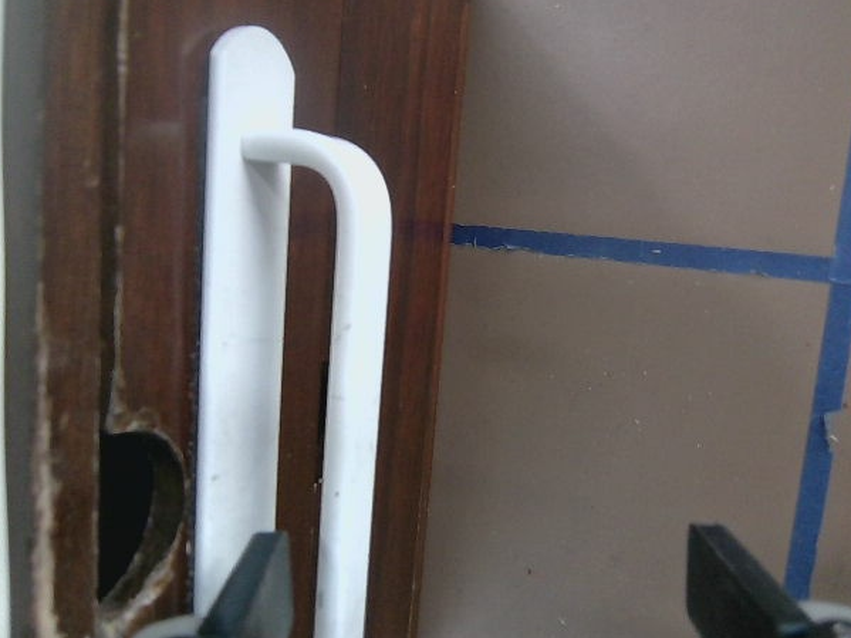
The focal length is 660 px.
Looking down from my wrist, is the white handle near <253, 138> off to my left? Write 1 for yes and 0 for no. 1
